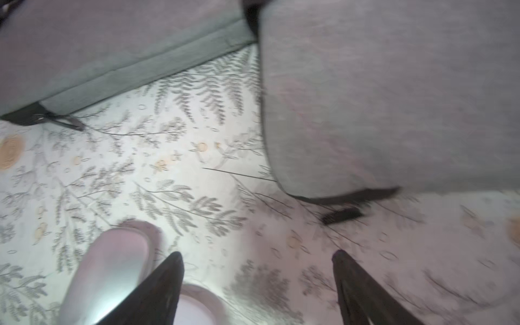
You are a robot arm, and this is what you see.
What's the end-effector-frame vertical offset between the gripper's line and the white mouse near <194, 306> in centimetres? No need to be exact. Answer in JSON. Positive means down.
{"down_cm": 5}
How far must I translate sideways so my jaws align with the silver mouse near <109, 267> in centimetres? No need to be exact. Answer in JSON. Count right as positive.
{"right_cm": -11}
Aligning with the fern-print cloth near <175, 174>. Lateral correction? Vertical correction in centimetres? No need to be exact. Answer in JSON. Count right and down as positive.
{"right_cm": -8, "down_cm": 0}
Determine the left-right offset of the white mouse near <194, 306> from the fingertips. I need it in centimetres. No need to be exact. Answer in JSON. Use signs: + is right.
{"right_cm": -4}
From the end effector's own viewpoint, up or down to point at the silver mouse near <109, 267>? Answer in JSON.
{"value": "down"}
